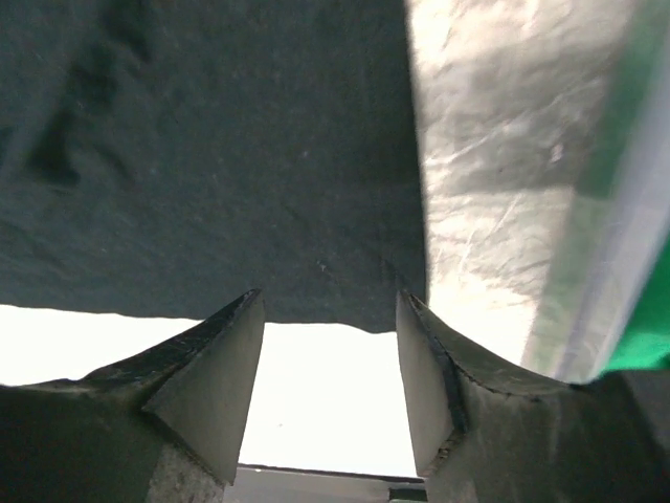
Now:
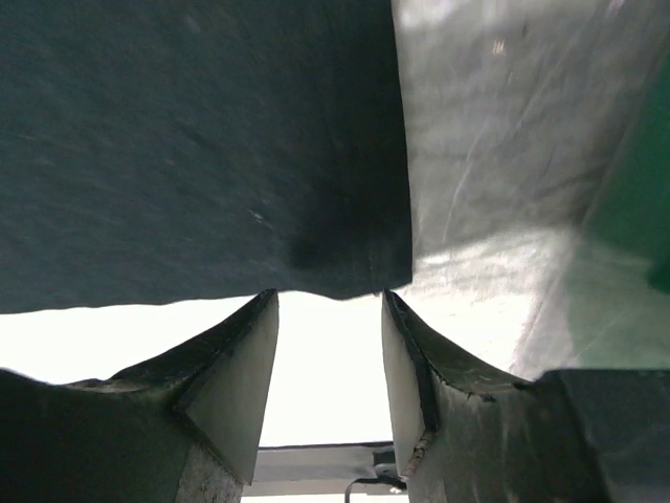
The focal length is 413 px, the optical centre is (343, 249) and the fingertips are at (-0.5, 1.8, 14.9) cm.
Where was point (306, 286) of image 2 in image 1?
[348, 319]
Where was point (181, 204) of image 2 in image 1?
[274, 254]
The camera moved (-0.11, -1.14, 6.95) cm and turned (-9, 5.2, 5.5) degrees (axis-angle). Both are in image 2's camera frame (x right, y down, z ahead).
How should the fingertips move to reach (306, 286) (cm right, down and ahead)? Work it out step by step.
Match in image 1: (348, 319)
Lens distortion: small
Without the rotation = (348, 319) rotated by (9, -5.2, -5.5) degrees = (314, 255)
Shift in y = 255 - 286 = -31 px
Pixels from centre = 255 - 249 = 6 px
Depth = (focal length · move down - pixels from centre · move ahead) / shift = (413 · (-1.14) - 6 · 6.95) / (-31) = (-470.82 - 41.7) / (-31) = -512.52 / (-31) = 16.5 cm
Right of the camera = (x - centre x) · depth / focal length = (306 - 343) · 16.5 / 413 = -1.5 cm
Down from the camera = (y - centre y) · depth / focal length = (286 - 249) · 16.5 / 413 = 1.5 cm
From the fingertips = (right, down, depth) - fingertips = (-1.5, 1.5, 16.5) - (-0.5, 1.8, 14.9) = (-1.0, -0.3, 1.6) cm
If I closed now, would that point be between the fingertips? maybe
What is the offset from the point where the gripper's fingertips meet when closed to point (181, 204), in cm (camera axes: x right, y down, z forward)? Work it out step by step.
Match in image 1: (274, 254)
Lens distortion: small
Without the rotation = (274, 254) rotated by (9, -5.2, -5.5) degrees = (232, 197)
Shift in x = 232 - 181 = 51 px
Pixels from centre = 232 - 343 = -111 px
Depth = (focal length · move right - pixels from centre · move ahead) / shift = (413 · (-0.11) - (-111) · 6.95) / 51 = (-45.43 - (-771.45)) / 51 = 726.02 / 51 = 14.2 cm
Right of the camera = (x - centre x) · depth / focal length = (181 - 343) · 14.2 / 413 = -5.6 cm
Down from the camera = (y - centre y) · depth / focal length = (204 - 249) · 14.2 / 413 = -1.5 cm
From the fingertips = (right, down, depth) - fingertips = (-5.6, -1.5, 14.2) - (-0.5, 1.8, 14.9) = (-5.1, -3.3, -0.7) cm
If I closed now, would that point be between the fingertips? no
